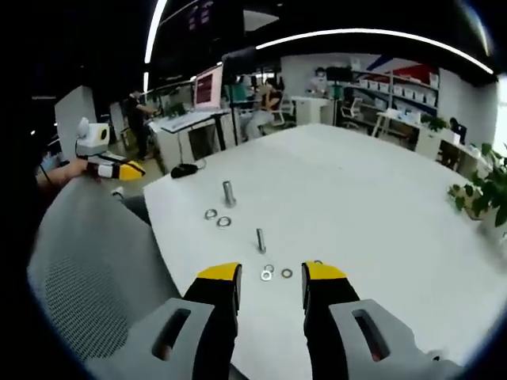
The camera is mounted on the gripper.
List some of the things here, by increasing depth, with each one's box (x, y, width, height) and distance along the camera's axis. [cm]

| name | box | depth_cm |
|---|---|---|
| metal washer | [261, 270, 12, 11] | 25.8 |
| metal bolt | [257, 229, 9, 24] | 29.0 |
| metal washer | [216, 216, 15, 12] | 37.2 |
| metal washer | [204, 209, 14, 11] | 39.3 |
| metal bolt | [223, 180, 13, 27] | 40.6 |
| black computer mouse | [170, 163, 28, 15] | 57.3 |
| computer monitor | [194, 65, 29, 44] | 71.9 |
| white desk | [149, 112, 91, 59] | 181.7 |
| white desk | [291, 96, 42, 29] | 323.6 |
| white office chair | [271, 93, 24, 34] | 359.1 |
| white office chair | [341, 97, 22, 32] | 369.6 |

